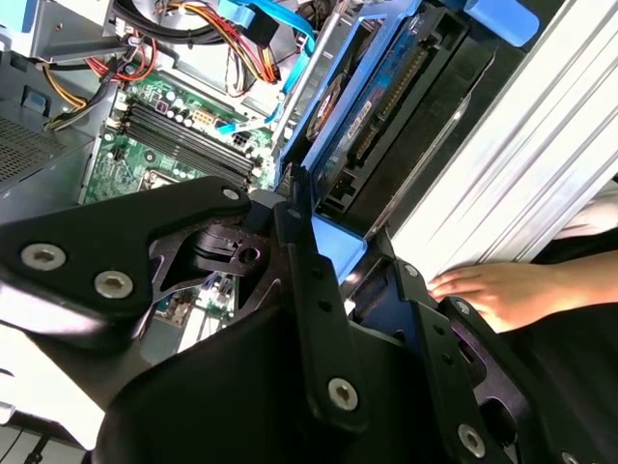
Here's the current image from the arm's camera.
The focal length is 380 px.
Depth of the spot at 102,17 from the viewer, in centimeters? 21.1 cm, roughly.
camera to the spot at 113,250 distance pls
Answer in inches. Somewhere near 2.8 in.
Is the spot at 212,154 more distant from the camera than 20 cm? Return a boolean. True
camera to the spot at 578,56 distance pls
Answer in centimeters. Depth: 37.2 cm.
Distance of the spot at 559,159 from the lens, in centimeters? The camera is 42.1 cm from the spot at 559,159.
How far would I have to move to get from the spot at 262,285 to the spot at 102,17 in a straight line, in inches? That's roughly 7.9 in.
